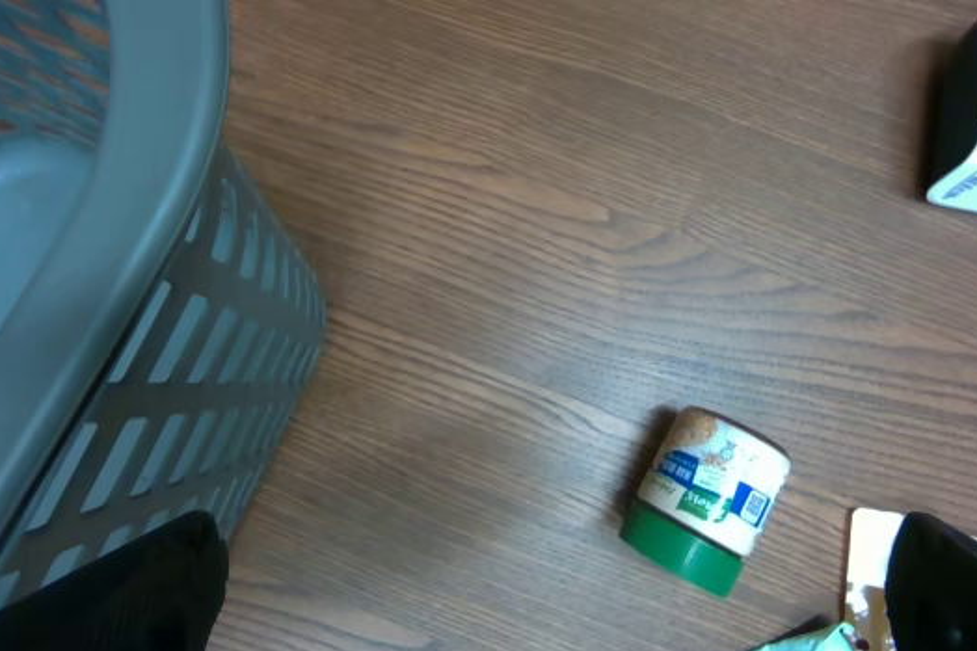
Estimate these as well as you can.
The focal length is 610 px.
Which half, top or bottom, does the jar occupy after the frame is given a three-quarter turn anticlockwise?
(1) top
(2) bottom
(2) bottom
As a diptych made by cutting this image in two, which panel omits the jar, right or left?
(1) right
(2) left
(2) left
